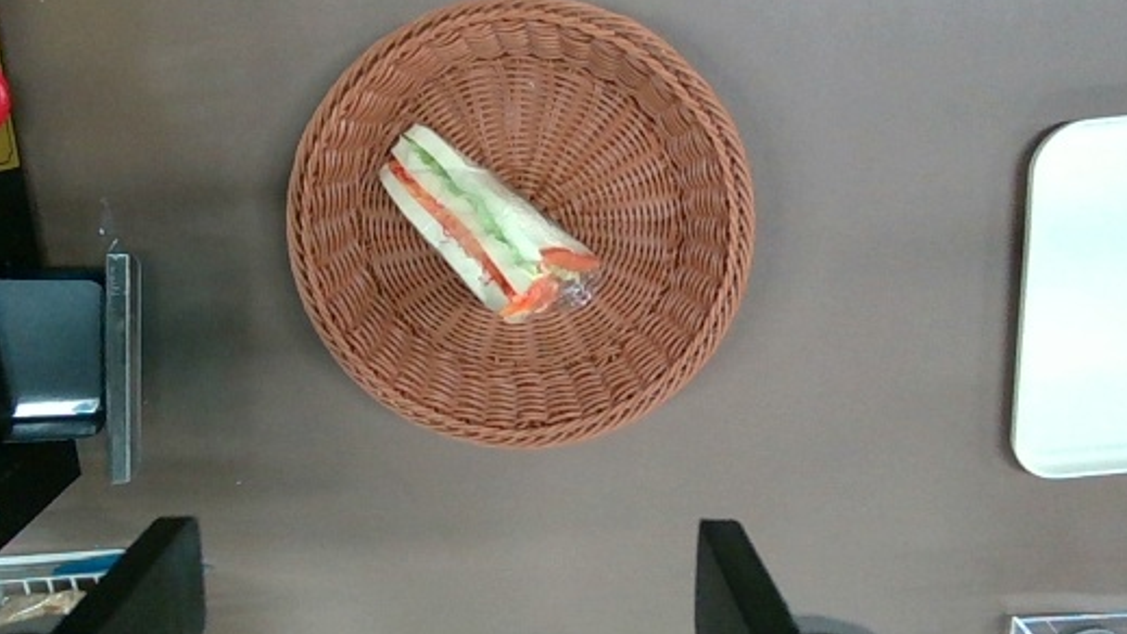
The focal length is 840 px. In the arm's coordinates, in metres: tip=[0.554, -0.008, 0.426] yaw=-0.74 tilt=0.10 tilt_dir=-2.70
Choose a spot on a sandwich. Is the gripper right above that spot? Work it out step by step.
Sandwich: pixel (485, 229)
Where the gripper would land: (515, 208)
Offset right in the picture ≈ -0.016 m
Offset up in the picture ≈ -0.011 m
Picture right, in the arm's axes = (cos(yaw), sin(yaw)) = (cos(-0.74), sin(-0.74)) = (0.738, -0.674)
Picture up, in the arm's axes = (-sin(yaw), cos(yaw)) = (0.674, 0.738)
Move = offset right × picture right + offset up × picture up = -0.016 × (0.738, -0.674) + (-0.011) × (0.674, 0.738) = (-0.019, 0.003) m
New position = tip + move = (0.554, -0.008) + (-0.019, 0.003) = (0.535, -0.005) m
Length of the move = √((-0.019)² + 0.003²) = 0.019 m
Lined up (within 0.02 m)? 0.019 < 0.02, so yes
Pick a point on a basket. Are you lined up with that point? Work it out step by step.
Basket: pixel (663, 122)
Where the gripper would land: (515, 208)
Offset right in the picture ≈ 0.093 m
Offset up in the picture ≈ 0.042 m
Picture right, in the arm's axes = (cos(yaw), sin(yaw)) = (cos(-0.74), sin(-0.74)) = (0.738, -0.674)
Picture up, in the arm's axes = (-sin(yaw), cos(yaw)) = (0.674, 0.738)
Move = offset right × picture right + offset up × picture up = 0.093 × (0.738, -0.674) + 0.042 × (0.674, 0.738) = (0.097, -0.032) m
New position = tip + move = (0.554, -0.008) + (0.097, -0.032) = (0.651, -0.040) m
Length of the move = √(0.097² + (-0.032)²) = 0.102 m
Lined up (within 0.02 m)? 0.102 ≥ 0.02, so no
